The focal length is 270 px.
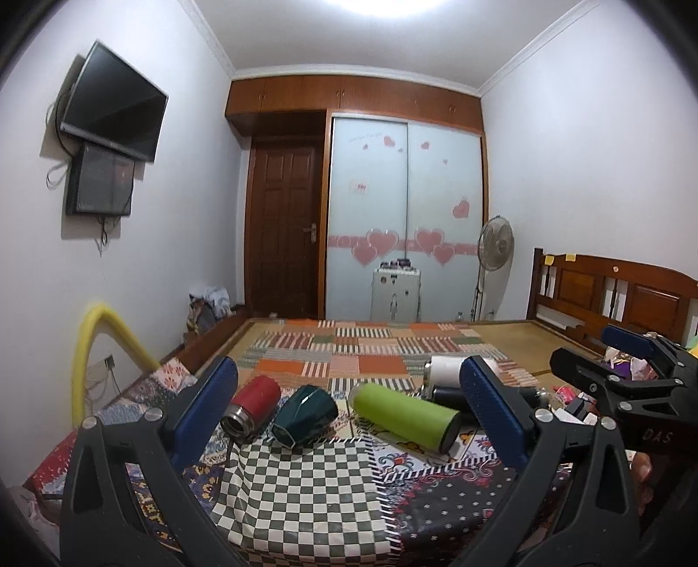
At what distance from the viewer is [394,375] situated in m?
0.914

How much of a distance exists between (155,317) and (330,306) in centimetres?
146.1

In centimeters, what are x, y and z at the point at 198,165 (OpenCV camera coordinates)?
(-119.3, -91.9, 174.1)

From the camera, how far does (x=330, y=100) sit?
80.45 inches

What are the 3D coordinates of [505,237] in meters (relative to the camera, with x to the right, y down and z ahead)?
(1.199, -0.331, 1.794)

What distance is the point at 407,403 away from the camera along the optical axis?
34.5 centimetres

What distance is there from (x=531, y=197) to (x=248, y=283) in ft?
9.486

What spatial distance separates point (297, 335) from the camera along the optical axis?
4.247ft

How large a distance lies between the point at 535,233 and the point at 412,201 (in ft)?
3.604

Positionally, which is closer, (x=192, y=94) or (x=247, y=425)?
(x=247, y=425)

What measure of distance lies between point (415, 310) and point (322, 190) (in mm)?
1243

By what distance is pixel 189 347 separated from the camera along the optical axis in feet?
2.535

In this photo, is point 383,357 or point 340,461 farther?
point 383,357

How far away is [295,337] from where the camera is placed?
1264mm

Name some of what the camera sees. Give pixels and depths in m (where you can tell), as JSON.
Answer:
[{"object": "red cup", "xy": [253, 406], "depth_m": 0.338}, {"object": "yellow foam-covered rail", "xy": [101, 314]}, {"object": "patchwork cloth", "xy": [306, 493], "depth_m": 0.232}, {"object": "lime green cup", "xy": [406, 415], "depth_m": 0.330}, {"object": "dark green cup", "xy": [306, 415], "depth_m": 0.321}]

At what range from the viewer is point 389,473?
269 millimetres

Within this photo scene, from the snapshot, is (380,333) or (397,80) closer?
(380,333)

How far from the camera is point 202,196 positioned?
1.895 meters
